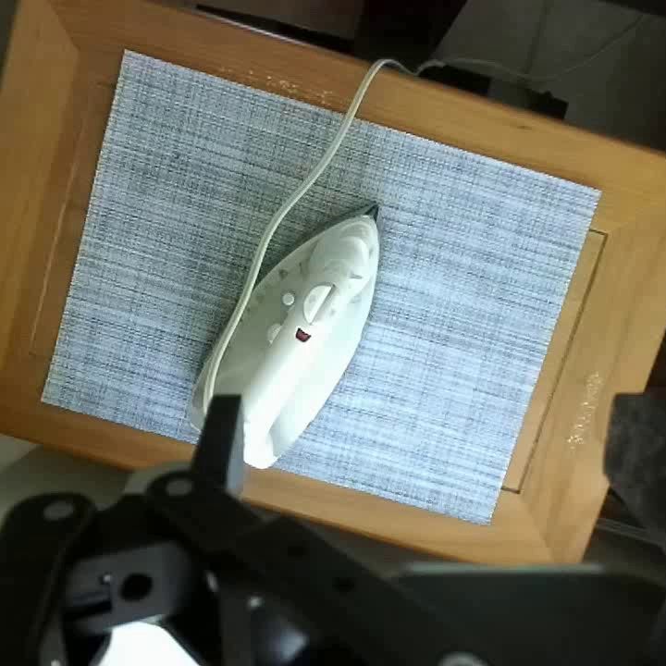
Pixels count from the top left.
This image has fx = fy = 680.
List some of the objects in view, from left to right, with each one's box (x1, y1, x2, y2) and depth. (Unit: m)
- gray woven placemat: [43, 52, 598, 523], 0.628 m
- white clothes iron: [189, 204, 379, 468], 0.514 m

